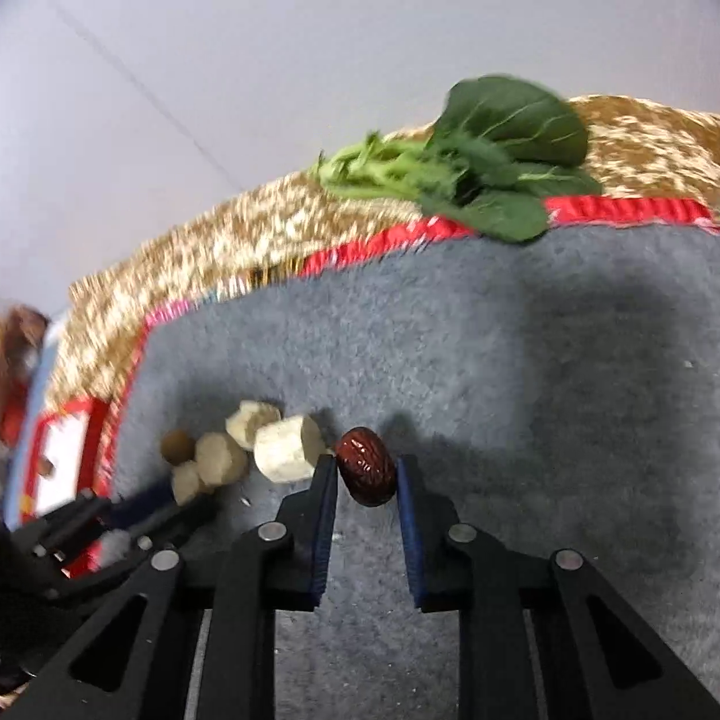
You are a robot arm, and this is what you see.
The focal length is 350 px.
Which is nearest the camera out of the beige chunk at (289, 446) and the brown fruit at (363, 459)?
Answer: brown fruit
